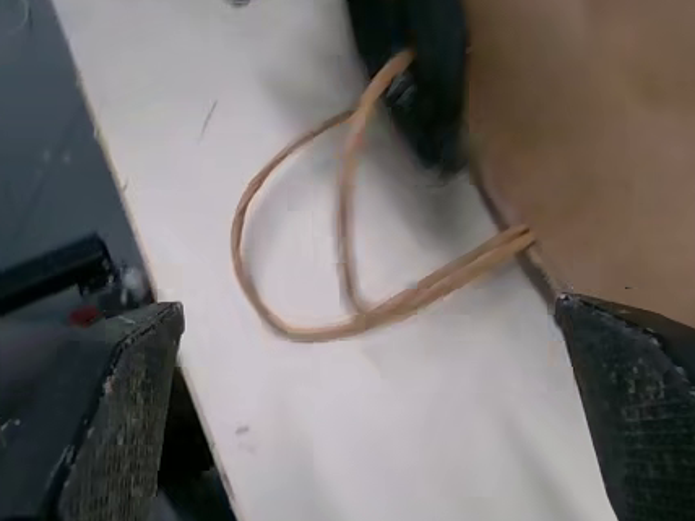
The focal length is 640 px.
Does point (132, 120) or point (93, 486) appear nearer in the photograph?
point (93, 486)

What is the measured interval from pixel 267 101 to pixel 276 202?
0.154 ft

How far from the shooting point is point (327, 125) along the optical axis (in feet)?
0.794

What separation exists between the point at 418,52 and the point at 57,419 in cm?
14.7

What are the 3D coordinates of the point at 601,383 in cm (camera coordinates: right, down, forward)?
(3.5, 1.7, 9.1)

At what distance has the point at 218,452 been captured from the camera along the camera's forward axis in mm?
194

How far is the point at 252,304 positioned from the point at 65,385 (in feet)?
0.474

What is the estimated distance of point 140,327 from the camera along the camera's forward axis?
85mm

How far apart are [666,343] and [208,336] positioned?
0.157 m

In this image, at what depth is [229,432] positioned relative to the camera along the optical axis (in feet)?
0.642

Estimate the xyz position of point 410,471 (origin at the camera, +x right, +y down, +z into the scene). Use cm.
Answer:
(1.8, 6.1, 18.8)

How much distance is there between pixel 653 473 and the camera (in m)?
0.077

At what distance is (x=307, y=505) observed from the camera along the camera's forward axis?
18.5 cm

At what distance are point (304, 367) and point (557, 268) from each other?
87 mm

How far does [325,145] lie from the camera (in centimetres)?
24.0

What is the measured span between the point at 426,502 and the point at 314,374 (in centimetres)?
5.0

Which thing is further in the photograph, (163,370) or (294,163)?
(294,163)

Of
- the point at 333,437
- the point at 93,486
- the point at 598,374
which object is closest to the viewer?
the point at 93,486

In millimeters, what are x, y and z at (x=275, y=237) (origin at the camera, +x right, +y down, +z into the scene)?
(-25, -8, 224)

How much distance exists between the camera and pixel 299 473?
0.190 m

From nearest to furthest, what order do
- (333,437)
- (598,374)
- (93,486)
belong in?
(93,486), (598,374), (333,437)

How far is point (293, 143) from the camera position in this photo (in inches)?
9.40

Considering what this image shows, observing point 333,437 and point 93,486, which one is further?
point 333,437
